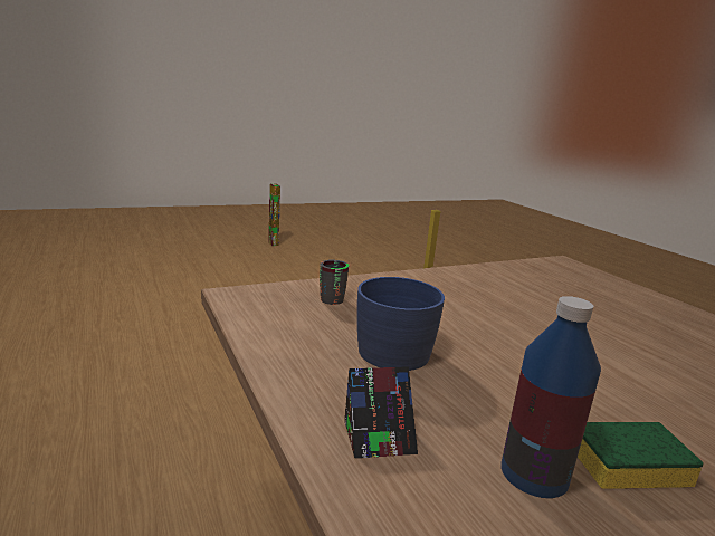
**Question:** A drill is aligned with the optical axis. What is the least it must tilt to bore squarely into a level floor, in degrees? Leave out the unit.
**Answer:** 71

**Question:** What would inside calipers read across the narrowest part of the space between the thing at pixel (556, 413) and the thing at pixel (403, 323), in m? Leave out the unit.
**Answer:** 0.178

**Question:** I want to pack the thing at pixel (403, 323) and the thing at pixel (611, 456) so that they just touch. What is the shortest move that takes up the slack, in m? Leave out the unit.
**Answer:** 0.209

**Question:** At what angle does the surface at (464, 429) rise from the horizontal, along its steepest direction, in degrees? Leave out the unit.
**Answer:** 0

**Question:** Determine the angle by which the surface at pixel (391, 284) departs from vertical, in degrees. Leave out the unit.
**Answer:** 2

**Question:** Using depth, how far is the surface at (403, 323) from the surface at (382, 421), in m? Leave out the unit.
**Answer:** 0.157

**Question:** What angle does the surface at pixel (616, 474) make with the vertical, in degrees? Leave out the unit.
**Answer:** 1

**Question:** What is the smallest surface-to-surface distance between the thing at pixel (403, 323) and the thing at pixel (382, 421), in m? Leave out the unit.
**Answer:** 0.100

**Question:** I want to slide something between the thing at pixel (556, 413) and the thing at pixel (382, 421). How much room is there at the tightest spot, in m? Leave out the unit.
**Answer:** 0.088

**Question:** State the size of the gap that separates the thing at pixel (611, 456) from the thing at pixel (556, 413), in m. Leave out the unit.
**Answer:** 0.026

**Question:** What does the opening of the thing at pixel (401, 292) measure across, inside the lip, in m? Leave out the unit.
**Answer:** 0.117

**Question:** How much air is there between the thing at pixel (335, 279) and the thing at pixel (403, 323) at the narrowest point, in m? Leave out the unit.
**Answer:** 0.121

